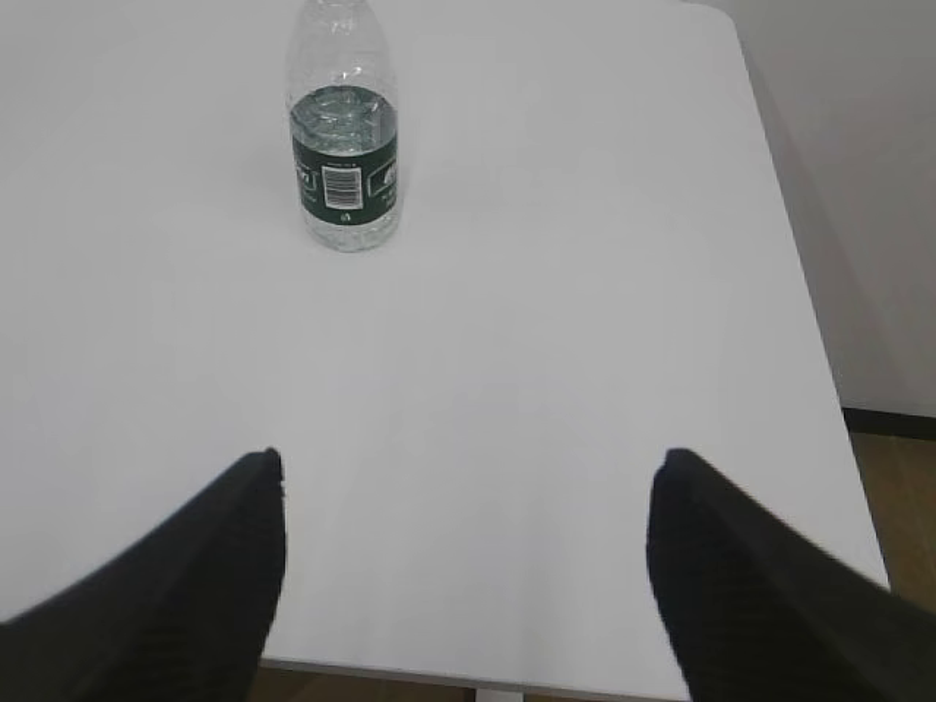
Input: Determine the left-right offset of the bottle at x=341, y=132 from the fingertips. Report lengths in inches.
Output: left: 2.3
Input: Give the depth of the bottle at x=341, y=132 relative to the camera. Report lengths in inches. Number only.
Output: 14.8
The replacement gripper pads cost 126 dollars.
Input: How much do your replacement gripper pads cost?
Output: 126 dollars.
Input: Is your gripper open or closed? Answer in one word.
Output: Open
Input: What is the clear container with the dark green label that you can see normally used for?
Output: Holding drinks such as water.
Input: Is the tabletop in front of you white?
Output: Yes, it's white.
